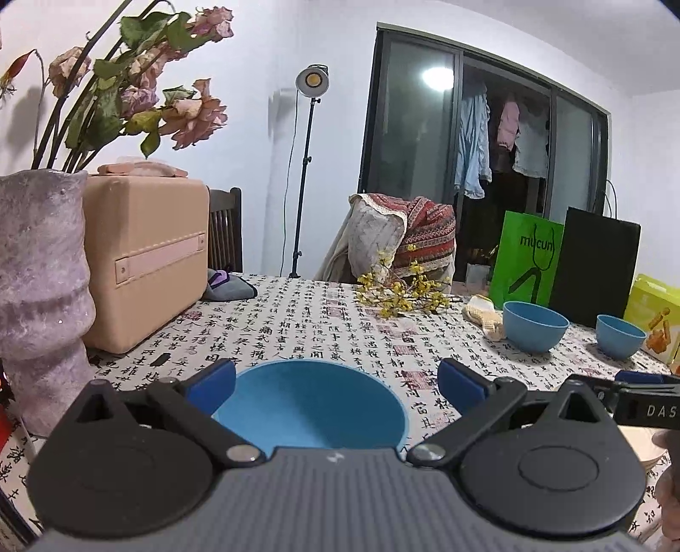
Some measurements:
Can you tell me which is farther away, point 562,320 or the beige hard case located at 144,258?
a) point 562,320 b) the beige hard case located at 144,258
a

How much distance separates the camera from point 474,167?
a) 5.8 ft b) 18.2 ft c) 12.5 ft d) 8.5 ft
d

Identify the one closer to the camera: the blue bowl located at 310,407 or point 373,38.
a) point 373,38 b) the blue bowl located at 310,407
b

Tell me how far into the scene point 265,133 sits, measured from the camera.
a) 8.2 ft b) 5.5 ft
b

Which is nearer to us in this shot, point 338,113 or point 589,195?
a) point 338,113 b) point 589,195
a

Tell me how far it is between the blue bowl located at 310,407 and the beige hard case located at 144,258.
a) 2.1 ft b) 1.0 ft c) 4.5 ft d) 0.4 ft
b

